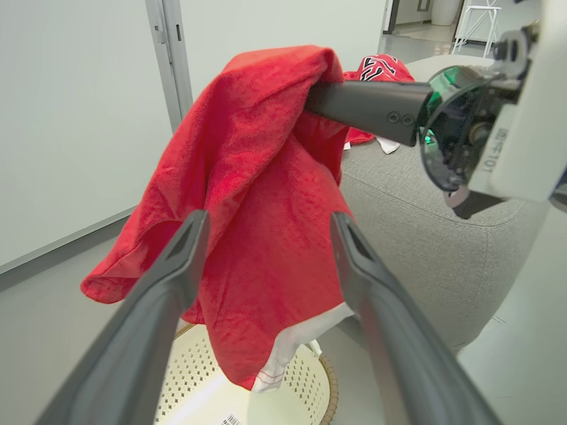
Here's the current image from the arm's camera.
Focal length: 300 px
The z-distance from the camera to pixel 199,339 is 48 centimetres.
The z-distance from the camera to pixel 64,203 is 66 centimetres.
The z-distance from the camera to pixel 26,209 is 61 centimetres.
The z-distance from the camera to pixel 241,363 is 24 centimetres.
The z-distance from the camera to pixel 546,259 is 80 centimetres.
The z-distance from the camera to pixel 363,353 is 59 centimetres.
